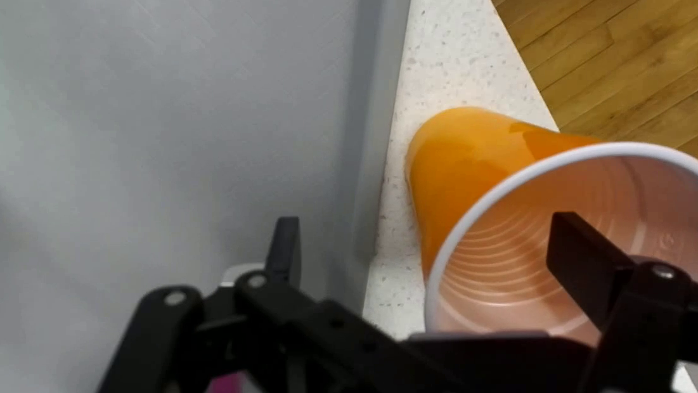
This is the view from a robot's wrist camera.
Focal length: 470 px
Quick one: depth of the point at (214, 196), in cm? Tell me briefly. The depth of the point at (214, 196) is 23.4 cm.
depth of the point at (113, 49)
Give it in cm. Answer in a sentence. The range from the camera to the point at (113, 49) is 20.2 cm.
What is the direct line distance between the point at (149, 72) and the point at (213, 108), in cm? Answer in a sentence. Going straight from the point at (149, 72) to the point at (213, 108) covers 3.2 cm.
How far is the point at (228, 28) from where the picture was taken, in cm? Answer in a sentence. Seen from the camera, the point at (228, 28) lies at a depth of 20.2 cm.
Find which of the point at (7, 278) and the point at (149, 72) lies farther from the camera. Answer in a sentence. As for the point at (7, 278) and the point at (149, 72), the farther away is the point at (7, 278).
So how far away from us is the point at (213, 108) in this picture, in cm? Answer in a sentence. The distance between the lens and the point at (213, 108) is 21.6 cm.
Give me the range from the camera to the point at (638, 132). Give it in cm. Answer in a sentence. The camera is separated from the point at (638, 132) by 126.7 cm.
